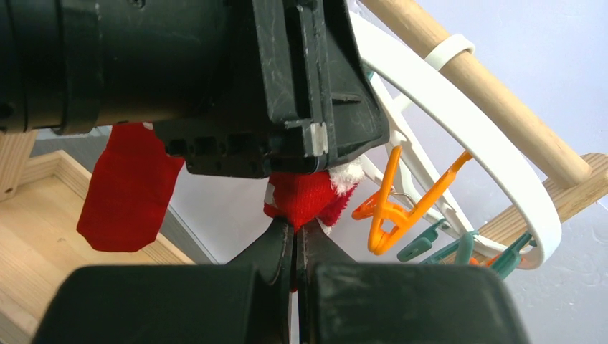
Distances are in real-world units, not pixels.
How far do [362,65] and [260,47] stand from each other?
0.225ft

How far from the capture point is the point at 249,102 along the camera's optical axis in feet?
0.28

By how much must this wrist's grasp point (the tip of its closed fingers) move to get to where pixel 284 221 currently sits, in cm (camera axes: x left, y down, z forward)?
(0.3, -0.1, -3.1)

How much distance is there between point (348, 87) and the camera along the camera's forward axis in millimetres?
132

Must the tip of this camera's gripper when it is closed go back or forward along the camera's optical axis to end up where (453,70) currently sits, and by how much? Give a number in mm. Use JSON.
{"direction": "forward", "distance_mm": 104}

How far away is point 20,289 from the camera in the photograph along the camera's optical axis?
16.44 inches

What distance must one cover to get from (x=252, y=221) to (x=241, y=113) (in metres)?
0.58

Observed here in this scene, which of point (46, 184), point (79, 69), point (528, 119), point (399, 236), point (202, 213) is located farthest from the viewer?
point (202, 213)

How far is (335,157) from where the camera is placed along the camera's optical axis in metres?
0.10

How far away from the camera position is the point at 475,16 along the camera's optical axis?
0.47 m

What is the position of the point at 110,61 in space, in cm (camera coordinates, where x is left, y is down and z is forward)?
(4.1, -2.5, 6.7)

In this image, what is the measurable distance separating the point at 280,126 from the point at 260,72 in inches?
0.58

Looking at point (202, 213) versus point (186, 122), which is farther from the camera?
point (202, 213)

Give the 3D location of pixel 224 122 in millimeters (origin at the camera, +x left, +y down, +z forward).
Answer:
(24, -17, 96)

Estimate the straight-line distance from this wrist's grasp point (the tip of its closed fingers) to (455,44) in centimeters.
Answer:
20.8

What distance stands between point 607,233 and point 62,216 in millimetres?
834

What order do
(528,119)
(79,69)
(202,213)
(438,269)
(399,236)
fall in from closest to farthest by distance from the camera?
1. (438,269)
2. (79,69)
3. (399,236)
4. (528,119)
5. (202,213)

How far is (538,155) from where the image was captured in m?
0.27

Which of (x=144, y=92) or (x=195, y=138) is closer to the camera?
(x=144, y=92)

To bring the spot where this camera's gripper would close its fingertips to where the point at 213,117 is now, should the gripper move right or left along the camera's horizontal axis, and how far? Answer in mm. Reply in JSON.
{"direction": "left", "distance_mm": 25}

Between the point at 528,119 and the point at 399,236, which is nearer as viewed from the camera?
the point at 399,236

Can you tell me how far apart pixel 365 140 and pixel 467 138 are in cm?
4.5

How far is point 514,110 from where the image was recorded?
26.0 cm

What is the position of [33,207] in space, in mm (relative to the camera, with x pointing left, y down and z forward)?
(436, 52, 502)

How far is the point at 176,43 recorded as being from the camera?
7.4cm

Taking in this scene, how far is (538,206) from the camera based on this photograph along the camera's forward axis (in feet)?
0.51

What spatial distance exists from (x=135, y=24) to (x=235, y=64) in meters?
0.03
